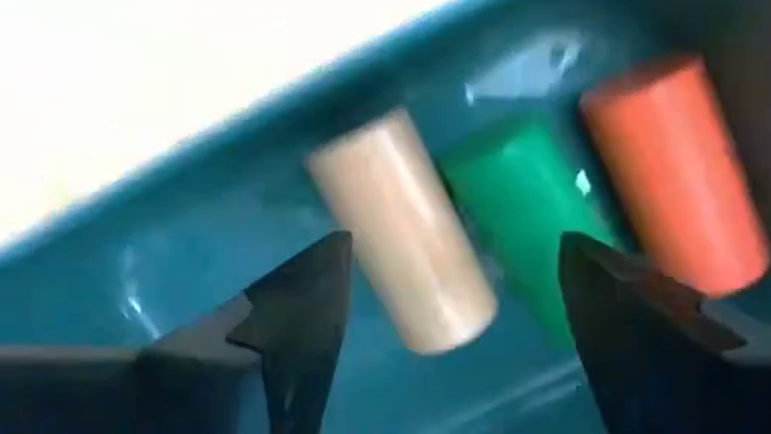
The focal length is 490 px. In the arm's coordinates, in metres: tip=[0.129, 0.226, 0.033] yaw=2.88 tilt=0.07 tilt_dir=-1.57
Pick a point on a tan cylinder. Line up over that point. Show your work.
Tan cylinder: at (371, 170)
Where the gripper would land: (451, 207)
Gap right in the picture: about -0.021 m
Gap up in the picture: about 0.012 m
Picture right, in the arm's axes = (cos(yaw), sin(yaw)) = (cos(2.88), sin(2.88)) = (-0.966, 0.259)
Picture up, in the arm's axes = (-sin(yaw), cos(yaw)) = (-0.259, -0.966)
Move = gap right * picture right + gap up * picture up = -0.021 * (-0.966, 0.259) + 0.012 * (-0.259, -0.966) = (0.017, -0.017) m
Target = tip + move = (0.129, 0.226) + (0.017, -0.017) = (0.146, 0.209) m
Distance to move = sqrt(0.017^2 + (-0.017)^2) = 0.024 m
Lined up before the move (within 0.02 m)? 0.024 >= 0.02, so no
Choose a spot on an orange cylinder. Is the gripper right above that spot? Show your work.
Orange cylinder: at (653, 117)
Where the gripper would land: (451, 207)
Gap right in the picture: about 0.054 m
Gap up in the picture: about 0.024 m
Picture right, in the arm's axes = (cos(yaw), sin(yaw)) = (cos(2.88), sin(2.88)) = (-0.966, 0.259)
Picture up, in the arm's axes = (-sin(yaw), cos(yaw)) = (-0.259, -0.966)
Move = gap right * picture right + gap up * picture up = 0.054 * (-0.966, 0.259) + 0.024 * (-0.259, -0.966) = (-0.058, -0.009) m
Target = tip + move = (0.129, 0.226) + (-0.058, -0.009) = (0.071, 0.217) m
Distance to move = sqrt((-0.058)^2 + (-0.009)^2) = 0.059 m
Lined up (within 0.02 m)? 0.059 >= 0.02, so no
